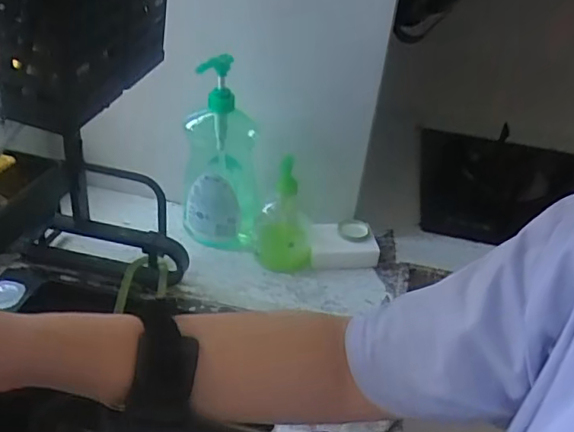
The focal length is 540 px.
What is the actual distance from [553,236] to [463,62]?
3.991ft

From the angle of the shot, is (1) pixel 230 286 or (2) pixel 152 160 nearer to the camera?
(1) pixel 230 286

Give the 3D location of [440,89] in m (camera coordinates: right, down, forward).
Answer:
(0.391, -0.322, 1.386)

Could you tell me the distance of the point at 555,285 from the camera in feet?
0.864

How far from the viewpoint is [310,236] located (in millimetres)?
802

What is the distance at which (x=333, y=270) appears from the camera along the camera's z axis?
2.637 ft

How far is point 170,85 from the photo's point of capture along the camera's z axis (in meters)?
0.706

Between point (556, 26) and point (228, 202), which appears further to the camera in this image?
point (556, 26)

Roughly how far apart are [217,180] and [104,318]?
453 mm

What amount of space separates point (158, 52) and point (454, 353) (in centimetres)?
30.5

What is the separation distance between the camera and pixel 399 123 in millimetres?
1349

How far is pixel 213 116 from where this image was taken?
28.97 inches

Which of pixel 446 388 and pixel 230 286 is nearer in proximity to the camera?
pixel 446 388

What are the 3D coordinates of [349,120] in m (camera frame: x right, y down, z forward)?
(0.093, -0.142, 0.802)

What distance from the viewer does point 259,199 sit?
85.6 centimetres

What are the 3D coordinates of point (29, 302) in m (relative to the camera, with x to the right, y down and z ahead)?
(-0.337, 0.113, 0.708)

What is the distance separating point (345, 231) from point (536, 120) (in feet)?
1.949

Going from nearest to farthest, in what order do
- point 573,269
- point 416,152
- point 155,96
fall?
point 573,269
point 155,96
point 416,152

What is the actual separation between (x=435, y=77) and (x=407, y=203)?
1.345 feet

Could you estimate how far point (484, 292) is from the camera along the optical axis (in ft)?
0.956

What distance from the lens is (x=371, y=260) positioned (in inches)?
32.00

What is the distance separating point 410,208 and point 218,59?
1071 mm

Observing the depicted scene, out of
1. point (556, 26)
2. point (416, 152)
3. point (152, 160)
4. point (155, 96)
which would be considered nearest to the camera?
point (155, 96)
